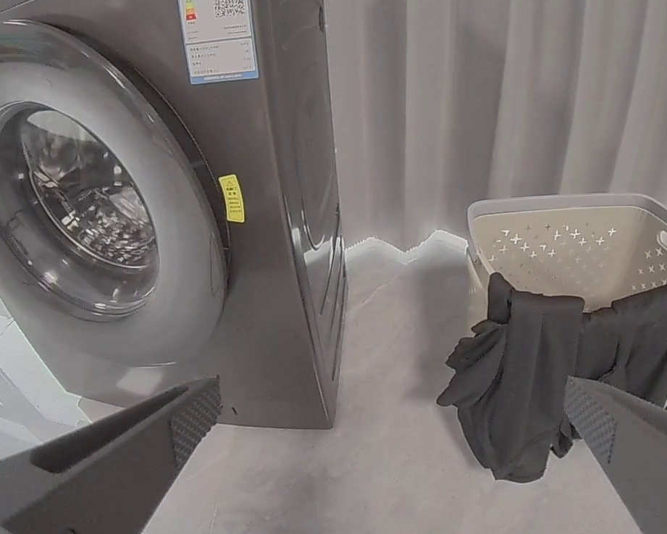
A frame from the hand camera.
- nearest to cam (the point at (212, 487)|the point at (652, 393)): point at (652, 393)
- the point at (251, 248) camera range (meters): 0.422
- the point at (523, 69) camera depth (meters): 0.720
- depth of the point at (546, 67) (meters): 0.729
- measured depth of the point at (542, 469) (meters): 0.459
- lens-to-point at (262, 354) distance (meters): 0.537
